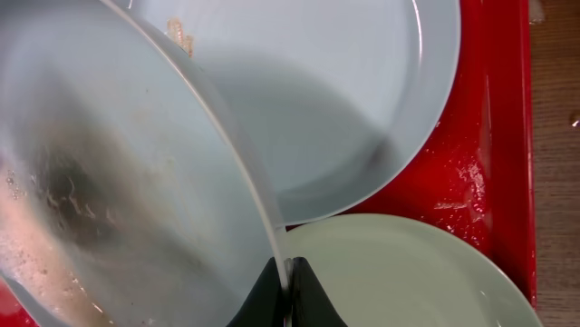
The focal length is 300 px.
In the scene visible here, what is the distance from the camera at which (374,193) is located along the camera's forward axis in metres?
0.171

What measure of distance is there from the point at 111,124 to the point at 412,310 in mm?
179

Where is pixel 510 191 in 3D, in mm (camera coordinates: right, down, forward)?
(127, 16, 166)

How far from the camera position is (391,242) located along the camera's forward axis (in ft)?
0.541

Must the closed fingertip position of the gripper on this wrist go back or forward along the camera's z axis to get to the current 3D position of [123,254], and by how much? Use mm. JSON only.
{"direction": "forward", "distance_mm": 22}

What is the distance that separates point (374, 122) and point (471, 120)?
5.6 cm

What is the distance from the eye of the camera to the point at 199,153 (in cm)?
9.7

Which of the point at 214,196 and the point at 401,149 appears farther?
the point at 401,149

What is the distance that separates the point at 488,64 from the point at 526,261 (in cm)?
11.3

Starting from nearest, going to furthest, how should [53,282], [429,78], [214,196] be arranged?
1. [214,196]
2. [53,282]
3. [429,78]

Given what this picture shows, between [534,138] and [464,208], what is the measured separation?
57 millimetres

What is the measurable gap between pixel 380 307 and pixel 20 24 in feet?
0.688

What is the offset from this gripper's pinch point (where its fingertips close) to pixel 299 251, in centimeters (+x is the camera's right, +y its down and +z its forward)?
(0.7, 1.5, 7.1)

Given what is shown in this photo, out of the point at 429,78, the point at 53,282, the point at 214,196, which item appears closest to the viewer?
the point at 214,196

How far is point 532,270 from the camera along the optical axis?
0.163 meters

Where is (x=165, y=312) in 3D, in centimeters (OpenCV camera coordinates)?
(-4.8, 5.9, 11.5)

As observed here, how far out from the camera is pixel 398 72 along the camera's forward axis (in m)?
0.166

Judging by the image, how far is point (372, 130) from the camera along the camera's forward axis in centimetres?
16.9

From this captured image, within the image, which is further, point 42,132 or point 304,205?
point 304,205

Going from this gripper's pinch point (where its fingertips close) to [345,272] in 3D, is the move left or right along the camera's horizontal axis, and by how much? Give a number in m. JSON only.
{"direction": "right", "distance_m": 0.034}

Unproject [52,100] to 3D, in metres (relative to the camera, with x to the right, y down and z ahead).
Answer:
(-0.088, -0.023, 0.109)

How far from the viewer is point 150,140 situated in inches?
3.96

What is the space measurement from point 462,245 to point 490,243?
29mm

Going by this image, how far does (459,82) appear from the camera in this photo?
0.168 metres

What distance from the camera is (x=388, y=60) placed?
0.541 feet

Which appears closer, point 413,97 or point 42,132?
point 42,132

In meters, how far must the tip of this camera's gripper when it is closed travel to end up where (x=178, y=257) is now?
0.043
